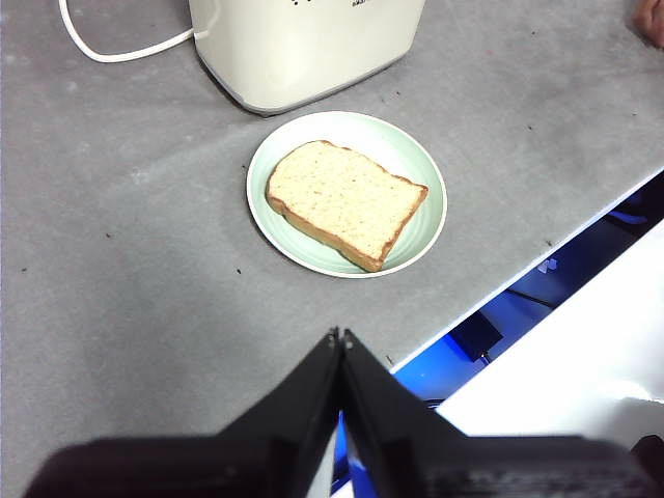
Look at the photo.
What's the pale mint-green plate near (x=365, y=134)'s width? A rough figure will do. Reply in plain English.
Around 20 centimetres across.
What's the bread near (x=337, y=196)'s width? A rough figure will do. Reply in plain English.
Around 14 centimetres across.
What's the camera's distance to the pale mint-green plate near (x=365, y=134)? A rough figure will do. Reply in plain English.
Roughly 52 centimetres.
